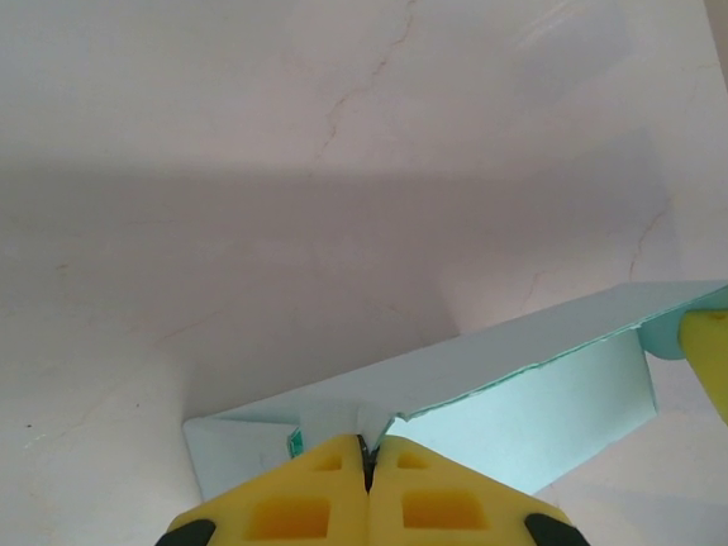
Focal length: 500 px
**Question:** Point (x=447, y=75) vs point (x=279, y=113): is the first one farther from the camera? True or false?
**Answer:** true

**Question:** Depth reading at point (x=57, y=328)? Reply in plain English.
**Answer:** Its depth is about 17.8 cm.

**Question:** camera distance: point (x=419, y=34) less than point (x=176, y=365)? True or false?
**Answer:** false

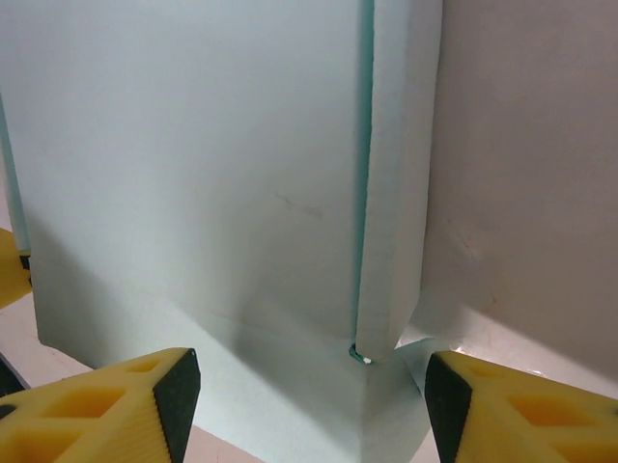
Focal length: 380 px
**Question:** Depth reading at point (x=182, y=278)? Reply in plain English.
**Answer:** Its depth is about 10.6 cm.

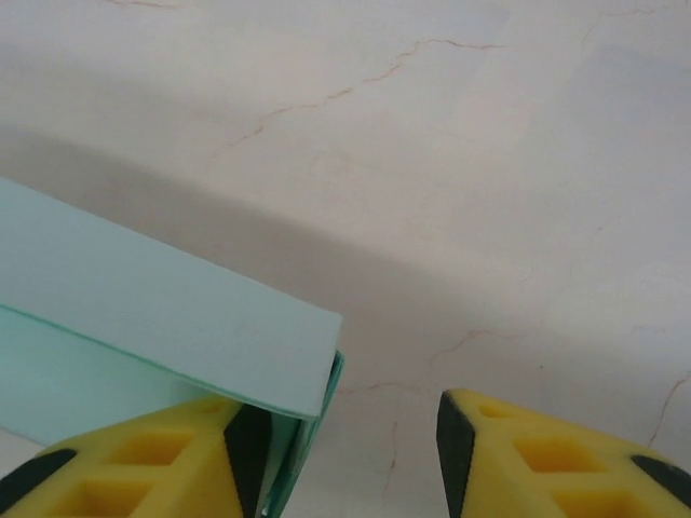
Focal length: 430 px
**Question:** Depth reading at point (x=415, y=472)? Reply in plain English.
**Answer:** Its depth is about 18.9 cm.

